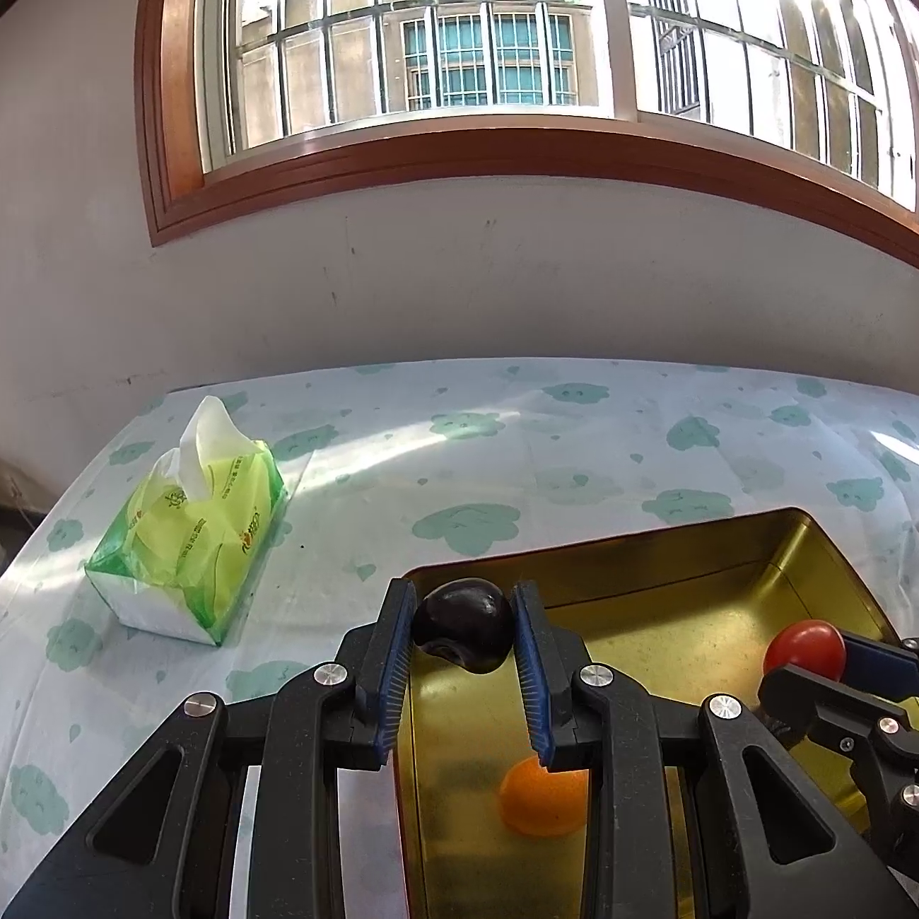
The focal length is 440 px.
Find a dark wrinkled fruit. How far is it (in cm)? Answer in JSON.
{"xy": [464, 623], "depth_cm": 10.7}
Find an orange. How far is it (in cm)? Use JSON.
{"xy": [539, 802], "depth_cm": 12.4}
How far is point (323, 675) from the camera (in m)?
0.078
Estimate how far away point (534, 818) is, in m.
0.123
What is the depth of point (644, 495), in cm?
29.3
